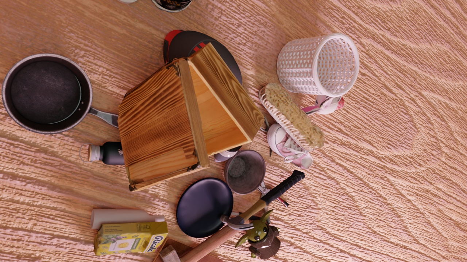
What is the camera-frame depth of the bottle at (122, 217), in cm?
92.9
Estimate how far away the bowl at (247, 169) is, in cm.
107.4
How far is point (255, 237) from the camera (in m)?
1.109
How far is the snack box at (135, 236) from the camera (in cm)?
91.3
